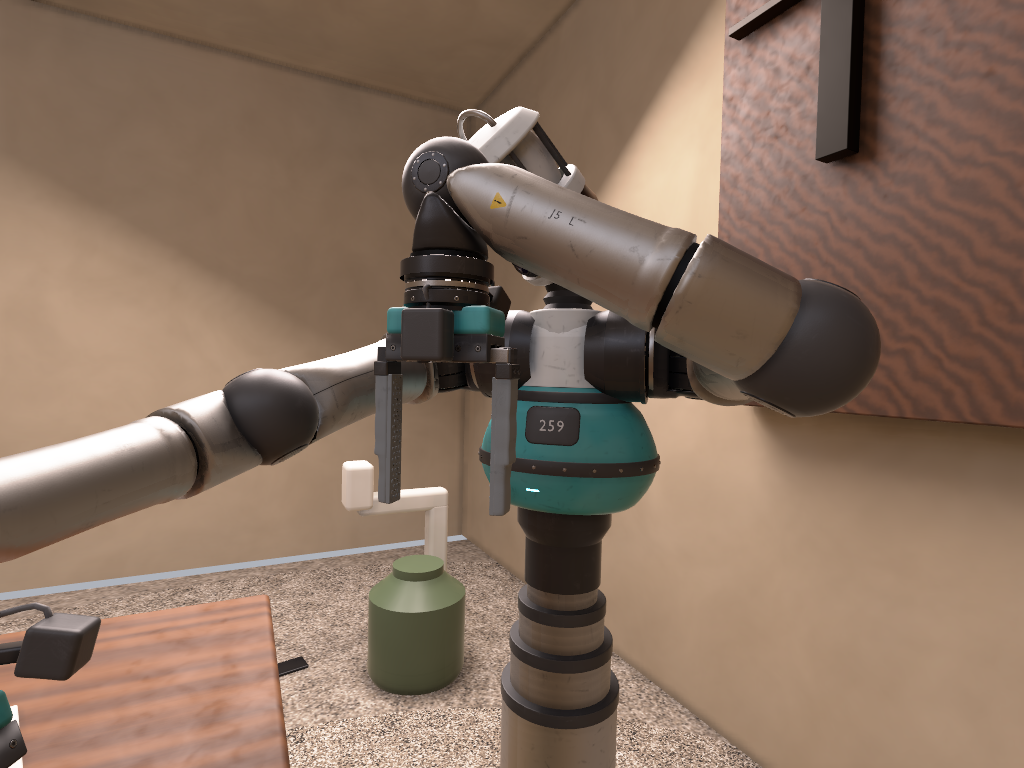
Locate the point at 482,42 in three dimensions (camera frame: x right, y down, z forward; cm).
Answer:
(-14.7, -169.6, 265.0)

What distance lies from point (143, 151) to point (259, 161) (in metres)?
0.52

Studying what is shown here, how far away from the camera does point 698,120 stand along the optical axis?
169.9 cm

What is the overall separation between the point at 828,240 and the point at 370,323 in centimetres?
250.7

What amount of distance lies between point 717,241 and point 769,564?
4.579 ft

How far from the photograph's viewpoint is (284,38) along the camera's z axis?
2.66 m

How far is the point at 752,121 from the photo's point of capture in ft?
4.44

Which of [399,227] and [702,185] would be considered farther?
[399,227]

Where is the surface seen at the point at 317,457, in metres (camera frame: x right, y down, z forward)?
(-1.111, 0.420, 3.048)

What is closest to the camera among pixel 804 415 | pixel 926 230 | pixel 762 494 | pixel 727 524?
pixel 804 415

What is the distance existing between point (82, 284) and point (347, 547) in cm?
189.3

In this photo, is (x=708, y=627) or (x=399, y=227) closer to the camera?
(x=708, y=627)

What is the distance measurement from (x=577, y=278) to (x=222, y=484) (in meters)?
3.01

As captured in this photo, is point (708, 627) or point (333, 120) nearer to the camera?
point (708, 627)

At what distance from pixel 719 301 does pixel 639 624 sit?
1884mm

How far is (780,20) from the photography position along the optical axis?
4.220 ft

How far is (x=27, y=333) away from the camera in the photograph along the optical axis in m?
2.46

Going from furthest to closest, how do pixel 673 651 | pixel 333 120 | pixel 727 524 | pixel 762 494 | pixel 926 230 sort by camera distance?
pixel 333 120
pixel 673 651
pixel 727 524
pixel 762 494
pixel 926 230

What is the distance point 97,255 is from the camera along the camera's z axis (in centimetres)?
256.2

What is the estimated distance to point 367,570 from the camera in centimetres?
282.0

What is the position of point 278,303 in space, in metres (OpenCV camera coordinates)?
(-1.282, -0.442, 2.928)

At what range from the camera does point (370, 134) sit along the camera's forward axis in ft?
10.24

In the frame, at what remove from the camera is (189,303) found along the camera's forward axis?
2739 mm
